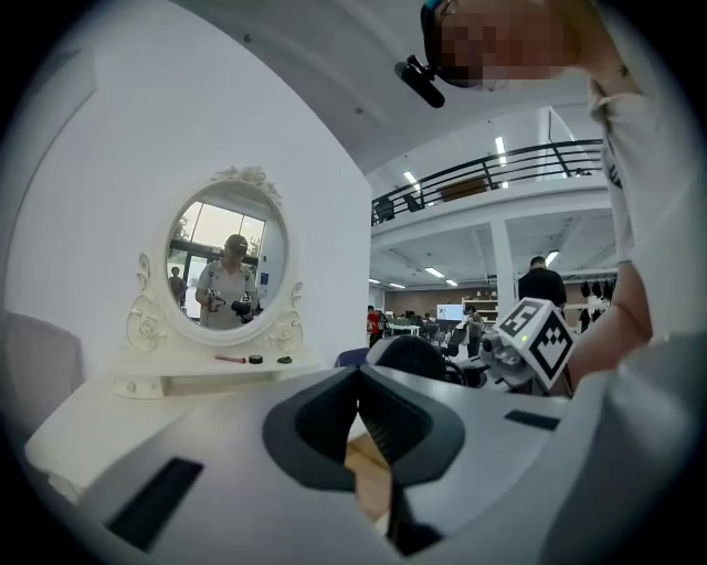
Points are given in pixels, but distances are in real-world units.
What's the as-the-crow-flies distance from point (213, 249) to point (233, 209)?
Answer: About 0.6 feet.
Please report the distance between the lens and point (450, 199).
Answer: About 8.3 feet.
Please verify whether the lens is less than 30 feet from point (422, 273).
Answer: Yes.
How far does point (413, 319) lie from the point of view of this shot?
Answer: About 18.1 feet.
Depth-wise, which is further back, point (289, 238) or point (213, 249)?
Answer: Point (289, 238).
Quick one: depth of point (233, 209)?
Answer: About 1.8 feet.
